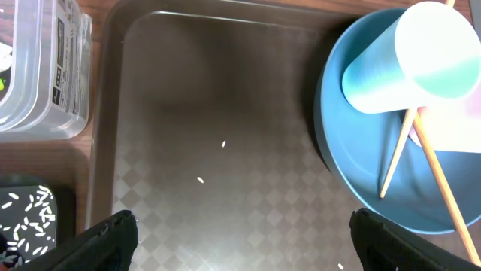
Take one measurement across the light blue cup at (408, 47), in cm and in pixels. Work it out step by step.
Physical size ≈ 6.9 cm
Endpoints: (402, 15), (419, 106)
Size in pixels = √((419 - 402)² + (106 - 15)²) = 93 px
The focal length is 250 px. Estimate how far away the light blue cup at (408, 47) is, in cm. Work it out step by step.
Distance from the camera = focal length × physical size / size in pixels = 250 × 6.9 / 93 = 18.5 cm
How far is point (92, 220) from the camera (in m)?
0.187
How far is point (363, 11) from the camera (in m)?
0.278
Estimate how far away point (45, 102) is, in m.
0.139
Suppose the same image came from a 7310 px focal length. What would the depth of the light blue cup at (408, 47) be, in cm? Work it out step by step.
Distance from the camera = focal length × physical size / size in pixels = 7310 × 6.9 / 93 = 542.4 cm
